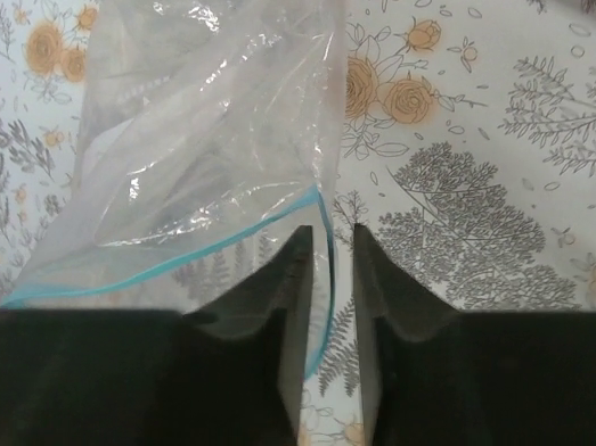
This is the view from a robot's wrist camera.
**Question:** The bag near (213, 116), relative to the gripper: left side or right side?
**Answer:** Left, as far as I can tell.

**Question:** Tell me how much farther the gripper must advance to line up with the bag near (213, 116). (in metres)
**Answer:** 0.145 metres from the fingertips.

